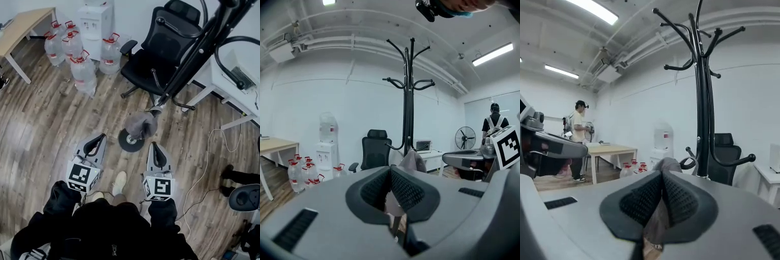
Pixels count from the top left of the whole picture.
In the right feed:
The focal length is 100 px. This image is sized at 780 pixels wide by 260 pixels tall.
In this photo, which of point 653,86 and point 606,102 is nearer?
point 653,86

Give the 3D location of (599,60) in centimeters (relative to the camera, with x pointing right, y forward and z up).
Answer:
(-157.3, 241.5, 204.5)

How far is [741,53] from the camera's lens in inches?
35.63

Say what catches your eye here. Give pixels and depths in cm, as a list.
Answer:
- stand (701, 99): 26.3 cm

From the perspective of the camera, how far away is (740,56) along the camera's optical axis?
3.050ft

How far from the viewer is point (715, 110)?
1263mm

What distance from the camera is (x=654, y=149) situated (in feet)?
5.527

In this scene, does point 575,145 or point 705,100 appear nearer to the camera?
point 575,145

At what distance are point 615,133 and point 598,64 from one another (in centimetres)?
226.9

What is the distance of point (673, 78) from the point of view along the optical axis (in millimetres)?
1824

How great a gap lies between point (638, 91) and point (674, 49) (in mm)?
1417

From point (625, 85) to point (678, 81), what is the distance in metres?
1.982

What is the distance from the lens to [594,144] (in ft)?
7.699

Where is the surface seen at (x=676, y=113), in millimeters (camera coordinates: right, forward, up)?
(484, 1732, 295)

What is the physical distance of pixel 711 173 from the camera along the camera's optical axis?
103.2cm

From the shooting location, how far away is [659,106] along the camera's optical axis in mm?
2023

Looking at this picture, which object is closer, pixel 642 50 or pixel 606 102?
pixel 642 50

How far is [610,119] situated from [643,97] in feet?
5.964
